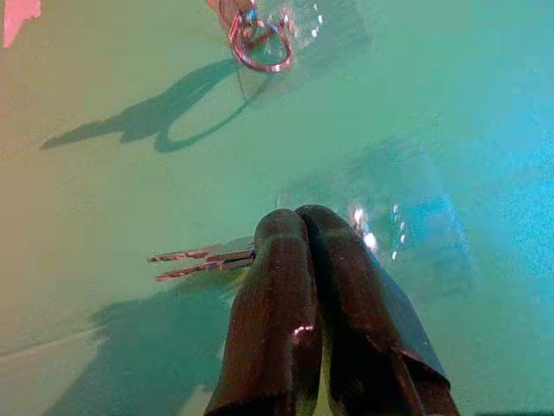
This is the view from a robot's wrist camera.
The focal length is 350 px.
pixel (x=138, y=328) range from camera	6 in.
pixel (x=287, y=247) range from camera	3 in.
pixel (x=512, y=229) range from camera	4 in.
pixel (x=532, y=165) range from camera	4 in.
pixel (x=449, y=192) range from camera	4 in.
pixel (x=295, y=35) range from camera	6 in.
